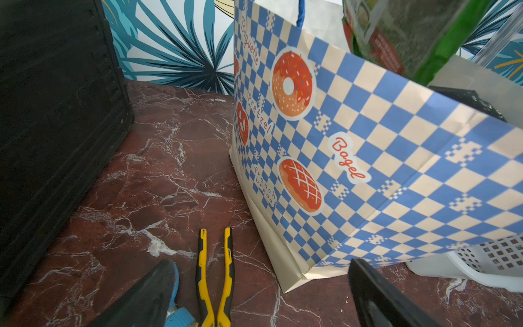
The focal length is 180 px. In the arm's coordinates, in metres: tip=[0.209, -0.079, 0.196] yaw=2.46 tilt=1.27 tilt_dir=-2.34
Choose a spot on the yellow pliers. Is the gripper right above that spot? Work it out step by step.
Yellow pliers: at (206, 300)
Going straight down, the gripper lands at: (223, 318)
Error right in the picture: about -0.024 m
Error up in the picture: about 0.017 m
Picture right, in the arm's axes = (cos(yaw), sin(yaw)) = (cos(2.46), sin(2.46)) = (-0.777, 0.630)
Picture up, in the arm's axes = (-sin(yaw), cos(yaw)) = (-0.630, -0.777)
Move = error right * picture right + error up * picture up = -0.024 * (-0.777, 0.630) + 0.017 * (-0.630, -0.777) = (0.008, -0.028) m
New position = tip + move = (0.209, -0.079) + (0.008, -0.028) = (0.217, -0.107) m
Distance to move = sqrt(0.008^2 + (-0.028)^2) = 0.029 m
Lined up (within 0.02 m)? 0.029 >= 0.02, so no
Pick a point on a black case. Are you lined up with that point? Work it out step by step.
Black case: at (66, 110)
Going straight down, the gripper lands at: (223, 318)
Error right in the picture: about -0.231 m
Error up in the picture: about 0.174 m
Picture right, in the arm's axes = (cos(yaw), sin(yaw)) = (cos(2.46), sin(2.46)) = (-0.777, 0.630)
Picture up, in the arm's axes = (-sin(yaw), cos(yaw)) = (-0.630, -0.777)
Move = error right * picture right + error up * picture up = -0.231 * (-0.777, 0.630) + 0.174 * (-0.630, -0.777) = (0.070, -0.281) m
New position = tip + move = (0.209, -0.079) + (0.070, -0.281) = (0.279, -0.360) m
Distance to move = sqrt(0.070^2 + (-0.281)^2) = 0.290 m
Lined up (within 0.02 m)? 0.290 >= 0.02, so no
